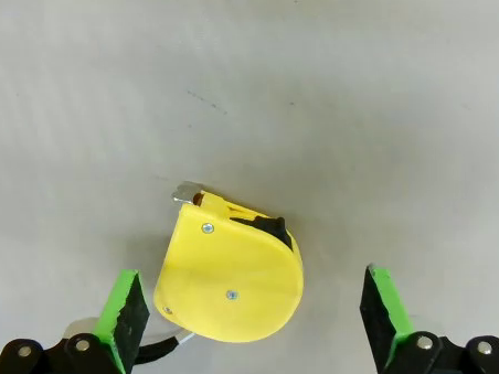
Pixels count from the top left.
Measured across, the yellow tape measure comes to 5.4 centimeters.
